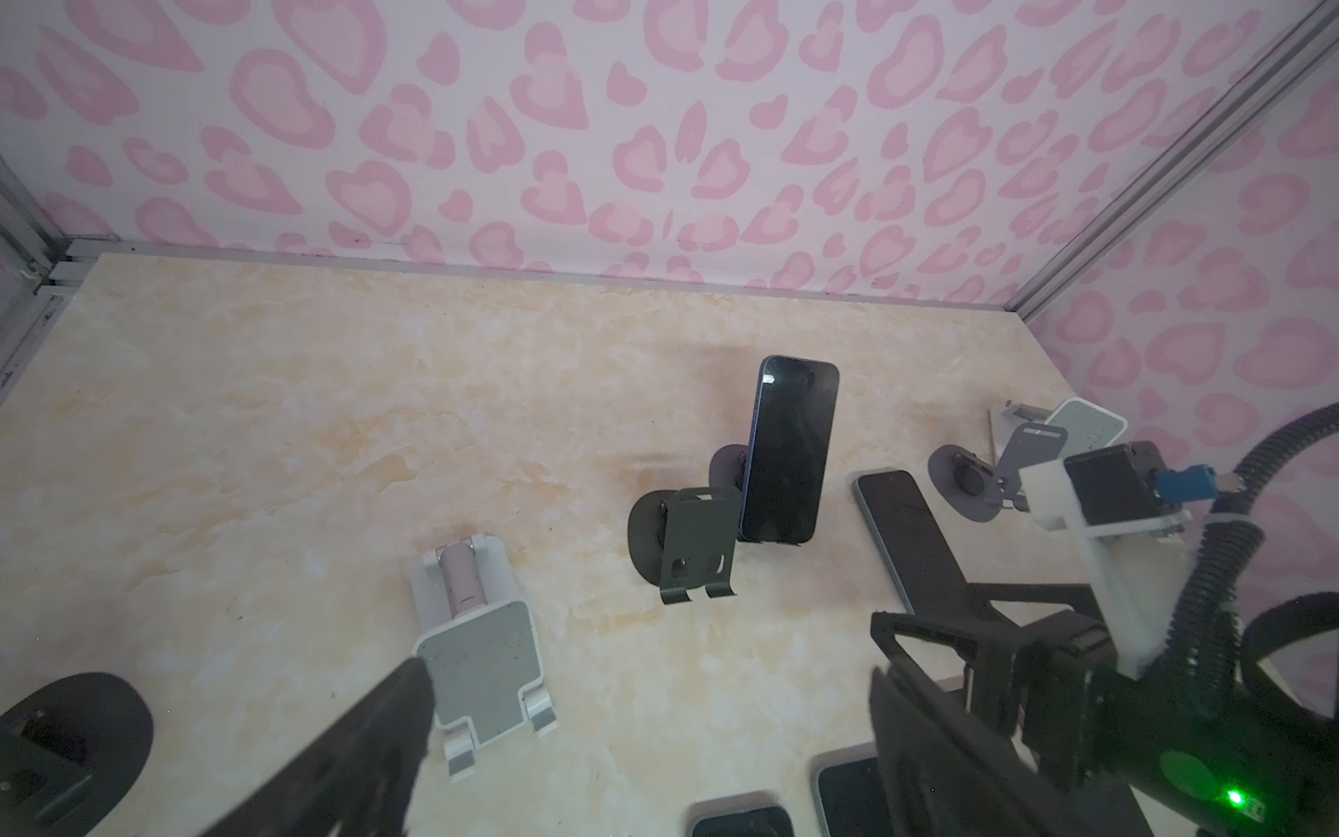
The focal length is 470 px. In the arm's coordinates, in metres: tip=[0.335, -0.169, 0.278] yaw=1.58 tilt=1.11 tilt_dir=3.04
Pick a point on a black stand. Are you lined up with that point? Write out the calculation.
Black stand: at (681, 524)
Spot straight below the gripper: (552, 758)
Offset right in the image ~ 0.071 m
Offset up in the image ~ 0.127 m
Image right, in the arm's axes = (cos(yaw), sin(yaw)) = (cos(1.58), sin(1.58)) = (-0.009, 1.000)
Image up, in the arm's axes = (-sin(yaw), cos(yaw)) = (-1.000, -0.009)
Move = offset right * image right + offset up * image up = 0.071 * (-0.009, 1.000) + 0.127 * (-1.000, -0.009) = (-0.128, 0.070) m
Goal = tip + move = (0.335, -0.169) + (-0.128, 0.070) = (0.207, -0.099) m
Distance to move = sqrt((-0.128)**2 + 0.070**2) = 0.146 m
Lined up (within 0.02 m)? 0.146 >= 0.02, so no
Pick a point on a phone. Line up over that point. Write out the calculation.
Phone: at (797, 385)
Spot straight below the gripper: (552, 758)
Offset right in the image ~ 0.163 m
Offset up in the image ~ 0.234 m
Image right, in the arm's axes = (cos(yaw), sin(yaw)) = (cos(1.58), sin(1.58)) = (-0.009, 1.000)
Image up, in the arm's axes = (-sin(yaw), cos(yaw)) = (-1.000, -0.009)
Move = offset right * image right + offset up * image up = 0.163 * (-0.009, 1.000) + 0.234 * (-1.000, -0.009) = (-0.235, 0.161) m
Goal = tip + move = (0.335, -0.169) + (-0.235, 0.161) = (0.100, -0.008) m
Distance to move = sqrt((-0.235)**2 + 0.161**2) = 0.285 m
Lined up already (within 0.02 m)? 0.285 >= 0.02, so no
